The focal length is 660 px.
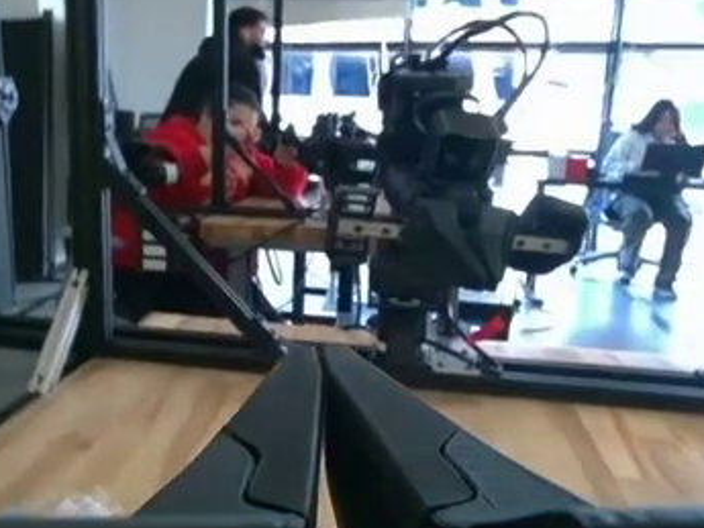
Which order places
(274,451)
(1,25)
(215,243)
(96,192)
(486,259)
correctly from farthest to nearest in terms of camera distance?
(1,25) → (215,243) → (96,192) → (486,259) → (274,451)

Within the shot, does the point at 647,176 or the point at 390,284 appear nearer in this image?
the point at 390,284

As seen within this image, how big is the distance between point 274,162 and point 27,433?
153.3 cm

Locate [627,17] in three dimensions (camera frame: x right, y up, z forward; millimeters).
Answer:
(1690, 1533, 4367)

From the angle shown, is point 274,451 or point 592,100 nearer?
point 274,451

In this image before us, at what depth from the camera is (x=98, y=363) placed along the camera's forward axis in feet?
2.430

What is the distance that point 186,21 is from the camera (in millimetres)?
3751

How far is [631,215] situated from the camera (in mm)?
4245

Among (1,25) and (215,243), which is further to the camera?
(1,25)

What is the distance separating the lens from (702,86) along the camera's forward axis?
4.396 metres

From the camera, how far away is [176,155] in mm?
1853

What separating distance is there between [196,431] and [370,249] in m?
0.238

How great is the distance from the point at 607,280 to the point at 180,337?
4027mm

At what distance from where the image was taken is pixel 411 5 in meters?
4.419

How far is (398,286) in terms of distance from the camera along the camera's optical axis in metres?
0.522

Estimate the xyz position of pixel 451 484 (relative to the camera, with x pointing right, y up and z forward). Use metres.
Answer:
(0.009, -0.021, 0.065)

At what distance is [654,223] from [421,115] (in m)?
4.043

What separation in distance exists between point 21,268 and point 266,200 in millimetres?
2309

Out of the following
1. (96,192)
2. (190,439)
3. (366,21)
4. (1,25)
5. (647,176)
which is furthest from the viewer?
(366,21)

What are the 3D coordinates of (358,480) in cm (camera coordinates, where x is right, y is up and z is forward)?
(0.1, -2.7, 8.4)

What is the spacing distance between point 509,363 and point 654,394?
14.4 cm

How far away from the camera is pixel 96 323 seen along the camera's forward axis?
747 millimetres

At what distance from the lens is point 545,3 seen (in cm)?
441.9
